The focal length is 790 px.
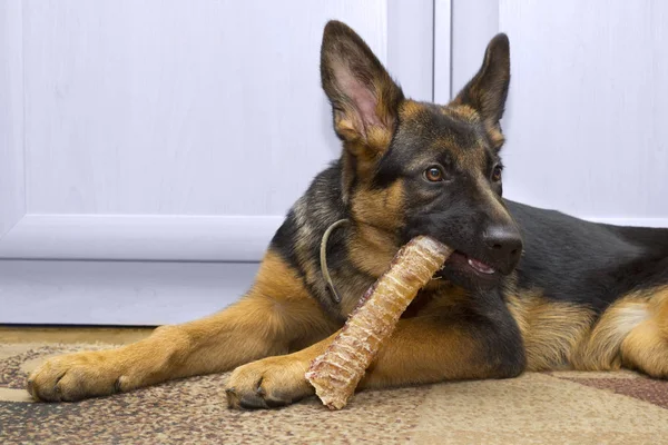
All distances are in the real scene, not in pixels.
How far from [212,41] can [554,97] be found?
4.93 ft

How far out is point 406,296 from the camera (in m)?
2.08

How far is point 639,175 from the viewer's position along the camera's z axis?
11.2ft

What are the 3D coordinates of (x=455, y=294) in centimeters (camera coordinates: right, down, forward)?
(38, 22, 242)

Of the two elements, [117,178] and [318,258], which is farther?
[117,178]

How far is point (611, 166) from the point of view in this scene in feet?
11.2

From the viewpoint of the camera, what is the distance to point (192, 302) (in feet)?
11.6

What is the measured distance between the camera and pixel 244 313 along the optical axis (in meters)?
2.53

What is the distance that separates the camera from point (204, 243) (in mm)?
3428

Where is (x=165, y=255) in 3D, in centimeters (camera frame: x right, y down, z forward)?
(-74, 14, 343)

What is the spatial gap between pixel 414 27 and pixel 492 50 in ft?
2.86

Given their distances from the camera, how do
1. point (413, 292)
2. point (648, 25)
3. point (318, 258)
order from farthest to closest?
1. point (648, 25)
2. point (318, 258)
3. point (413, 292)

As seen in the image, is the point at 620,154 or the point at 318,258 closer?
the point at 318,258

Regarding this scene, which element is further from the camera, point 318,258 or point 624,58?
point 624,58

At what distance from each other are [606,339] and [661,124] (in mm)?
1150

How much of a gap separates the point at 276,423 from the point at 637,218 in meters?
2.25

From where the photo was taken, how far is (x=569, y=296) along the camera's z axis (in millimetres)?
2812

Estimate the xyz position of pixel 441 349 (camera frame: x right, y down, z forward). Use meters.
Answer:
(0.30, 0.36, 2.23)

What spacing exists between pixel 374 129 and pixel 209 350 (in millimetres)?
847

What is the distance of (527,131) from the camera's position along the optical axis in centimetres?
342

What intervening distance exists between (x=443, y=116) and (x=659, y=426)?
1.09 meters

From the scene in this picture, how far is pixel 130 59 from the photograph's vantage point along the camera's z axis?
3.39m

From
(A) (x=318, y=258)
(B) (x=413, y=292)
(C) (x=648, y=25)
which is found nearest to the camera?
(B) (x=413, y=292)
